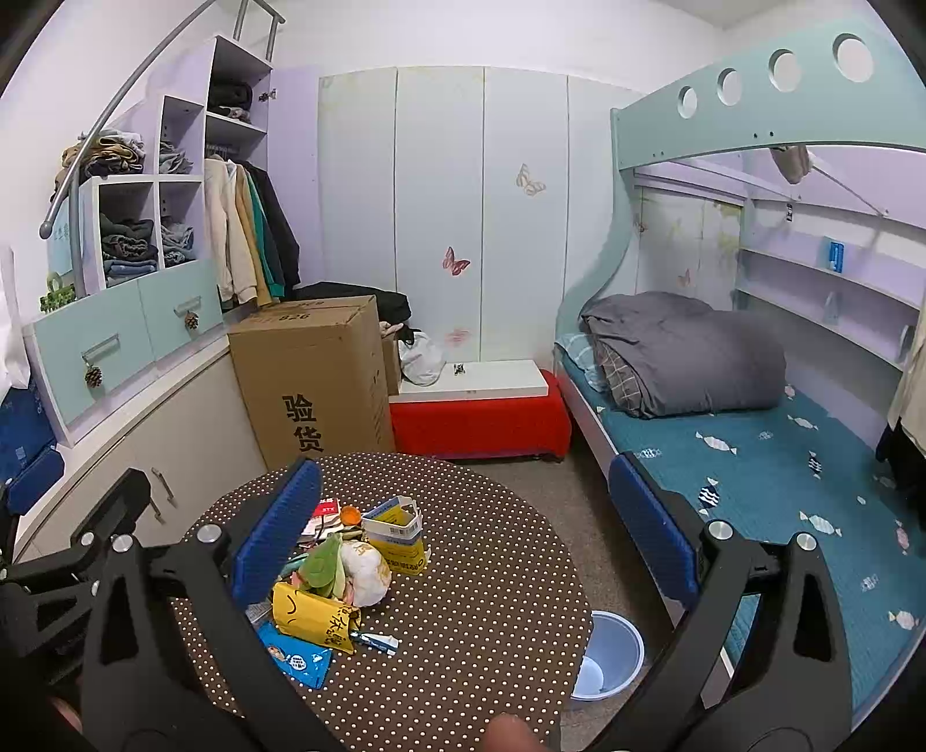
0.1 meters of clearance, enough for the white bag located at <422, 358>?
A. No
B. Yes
A. No
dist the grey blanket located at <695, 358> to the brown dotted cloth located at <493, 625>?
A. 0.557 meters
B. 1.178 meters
B. 1.178 meters
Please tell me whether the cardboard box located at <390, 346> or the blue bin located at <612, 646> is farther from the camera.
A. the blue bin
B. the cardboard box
B. the cardboard box
